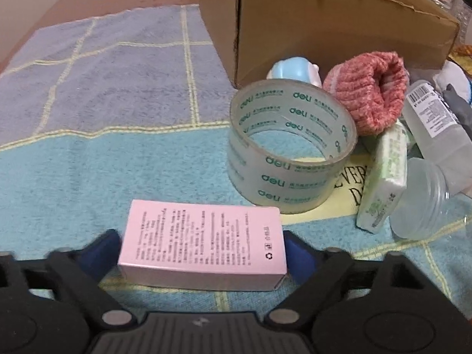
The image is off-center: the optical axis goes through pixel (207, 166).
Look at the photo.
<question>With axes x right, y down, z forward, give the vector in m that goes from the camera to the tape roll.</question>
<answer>0.070, -0.016, 0.210</answer>
